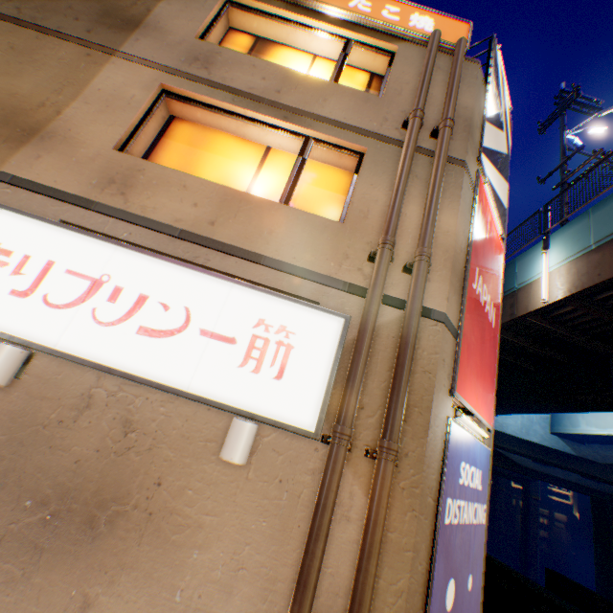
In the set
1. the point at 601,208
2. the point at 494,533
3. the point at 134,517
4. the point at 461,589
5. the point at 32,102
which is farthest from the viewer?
the point at 494,533

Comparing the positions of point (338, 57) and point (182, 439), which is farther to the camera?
point (338, 57)

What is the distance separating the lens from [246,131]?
569 centimetres

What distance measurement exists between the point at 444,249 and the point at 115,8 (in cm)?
760

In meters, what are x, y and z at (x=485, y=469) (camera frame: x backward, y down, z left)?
(-5.59, 2.98, -3.26)

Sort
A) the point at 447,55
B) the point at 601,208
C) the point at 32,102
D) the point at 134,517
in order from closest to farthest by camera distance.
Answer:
the point at 134,517, the point at 32,102, the point at 447,55, the point at 601,208

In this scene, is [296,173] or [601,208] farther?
[601,208]

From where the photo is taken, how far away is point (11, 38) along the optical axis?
5.28 metres

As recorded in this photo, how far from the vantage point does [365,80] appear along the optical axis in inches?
267

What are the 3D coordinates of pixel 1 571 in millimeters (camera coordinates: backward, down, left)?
(-2900, 2506, 2887)

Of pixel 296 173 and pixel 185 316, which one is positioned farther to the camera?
pixel 296 173

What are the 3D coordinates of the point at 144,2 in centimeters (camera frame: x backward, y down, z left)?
(-599, -595, 317)

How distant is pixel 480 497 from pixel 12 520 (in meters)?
6.42

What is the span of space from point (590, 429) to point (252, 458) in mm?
20176

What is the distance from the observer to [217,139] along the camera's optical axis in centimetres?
575

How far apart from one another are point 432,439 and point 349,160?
4.75 meters

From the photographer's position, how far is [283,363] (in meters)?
3.63

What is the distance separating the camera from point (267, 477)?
3.41 meters

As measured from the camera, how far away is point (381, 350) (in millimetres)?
4059

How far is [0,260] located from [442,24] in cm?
907

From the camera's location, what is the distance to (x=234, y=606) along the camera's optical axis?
9.82ft

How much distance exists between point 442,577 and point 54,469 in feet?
15.4

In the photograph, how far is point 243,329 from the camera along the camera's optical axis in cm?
372
